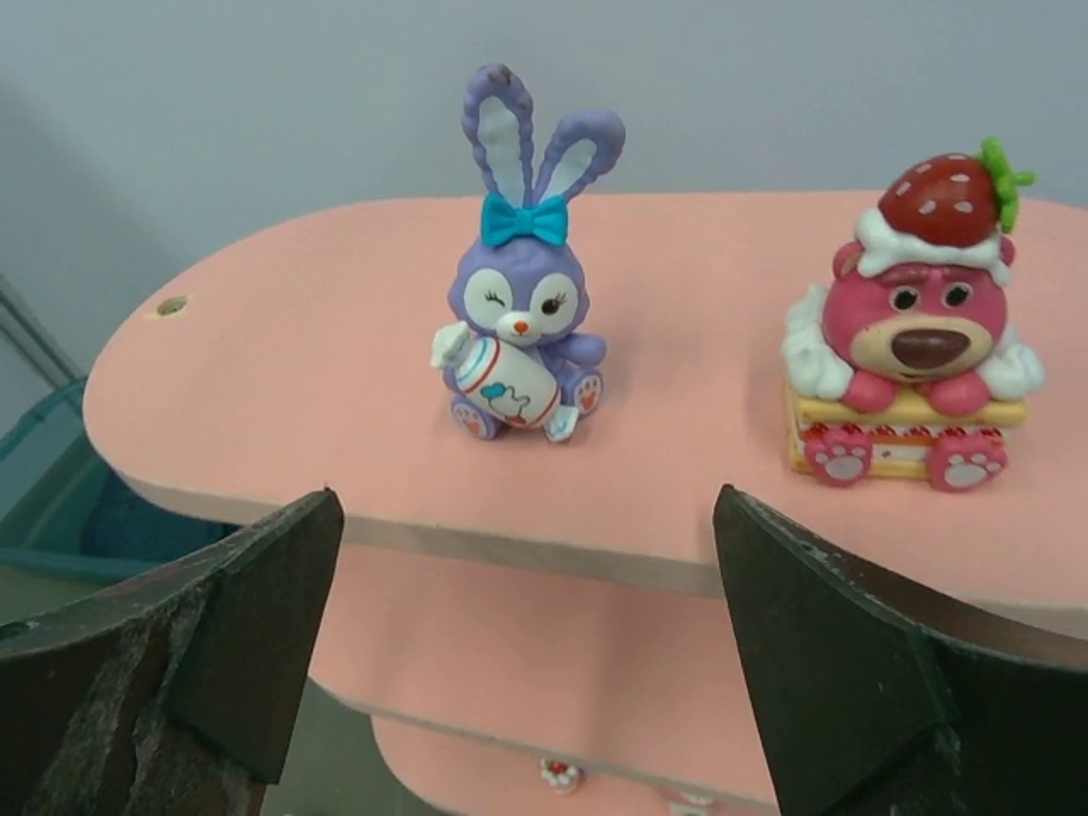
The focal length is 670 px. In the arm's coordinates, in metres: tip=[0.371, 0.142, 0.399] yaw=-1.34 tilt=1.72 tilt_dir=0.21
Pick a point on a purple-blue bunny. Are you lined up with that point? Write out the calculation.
Purple-blue bunny: pixel (519, 325)
Spot straight below the gripper: (541, 560)
Offset right in the image: about 0.001 m
Offset up in the image: about 0.043 m
Image right, in the arm's axes = (cos(yaw), sin(yaw)) = (cos(-1.34), sin(-1.34)) = (0.229, -0.973)
Image up, in the arm's axes = (-sin(yaw), cos(yaw)) = (0.973, 0.229)
Move = offset right * image right + offset up * image up = 0.001 * (0.229, -0.973) + 0.043 * (0.973, 0.229) = (0.042, 0.009) m
New position = tip + move = (0.371, 0.142) + (0.042, 0.009) = (0.413, 0.151) m
Length of the move = sqrt(0.042^2 + 0.009^2) = 0.043 m
Lined up (within 0.02 m)? 0.043 >= 0.02, so no
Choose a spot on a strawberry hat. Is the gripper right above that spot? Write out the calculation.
Strawberry hat: pixel (937, 203)
Spot straight below the gripper: (541, 560)
Offset right in the image: about 0.087 m
Offset up in the image: about 0.023 m
Image right, in the arm's axes = (cos(yaw), sin(yaw)) = (cos(-1.34), sin(-1.34)) = (0.229, -0.973)
Image up, in the arm's axes = (-sin(yaw), cos(yaw)) = (0.973, 0.229)
Move = offset right * image right + offset up * image up = 0.087 * (0.229, -0.973) + 0.023 * (0.973, 0.229) = (0.042, -0.079) m
New position = tip + move = (0.371, 0.142) + (0.042, -0.079) = (0.413, 0.063) m
Length of the move = sqrt(0.042^2 + (-0.079)^2) = 0.089 m
Lined up (within 0.02 m)? 0.089 >= 0.02, so no
